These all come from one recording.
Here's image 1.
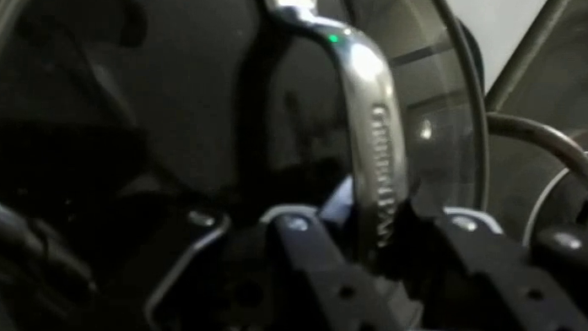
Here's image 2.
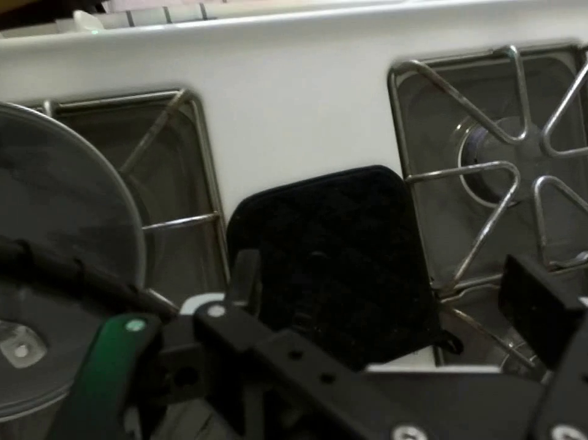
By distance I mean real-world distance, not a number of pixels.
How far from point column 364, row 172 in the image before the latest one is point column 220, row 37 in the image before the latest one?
55 mm.
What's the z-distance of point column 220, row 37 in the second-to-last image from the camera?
164 mm.
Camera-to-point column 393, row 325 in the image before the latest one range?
93 mm.
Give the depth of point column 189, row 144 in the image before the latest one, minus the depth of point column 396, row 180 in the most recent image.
-239 mm.
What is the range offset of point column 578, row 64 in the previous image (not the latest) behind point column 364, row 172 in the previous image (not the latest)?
130 mm.
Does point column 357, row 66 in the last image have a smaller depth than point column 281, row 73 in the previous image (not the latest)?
No.
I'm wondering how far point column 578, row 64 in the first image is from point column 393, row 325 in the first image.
222 mm.
